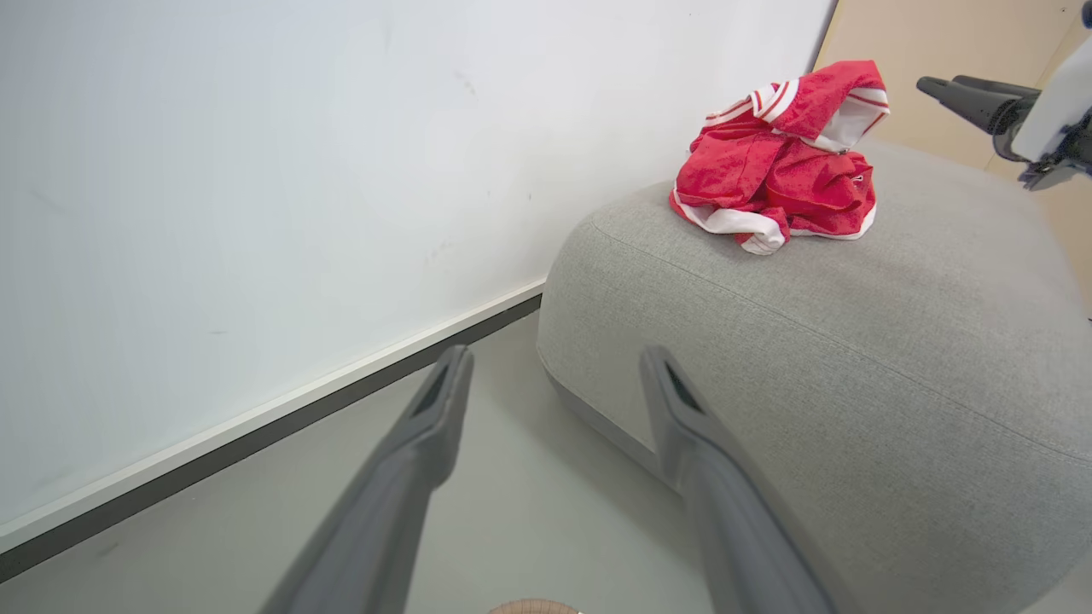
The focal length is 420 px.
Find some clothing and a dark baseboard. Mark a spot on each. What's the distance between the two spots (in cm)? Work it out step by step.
Clothing: pixel (776, 162), depth ≈ 40.8 cm
Dark baseboard: pixel (257, 435), depth ≈ 55.2 cm
Offset in the image plane ≈ 69.3 cm
Depth offset = 55.2 − 40.8 = 14.4 cm
Distance = √(offset in the image plane² + depth offset²) = √(69.3² + 14.4²) = 70.8 cm
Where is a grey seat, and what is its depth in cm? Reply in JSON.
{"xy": [810, 358], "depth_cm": 35.2}
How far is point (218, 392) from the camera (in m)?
0.494
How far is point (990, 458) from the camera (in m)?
0.289
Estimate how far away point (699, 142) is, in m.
0.481
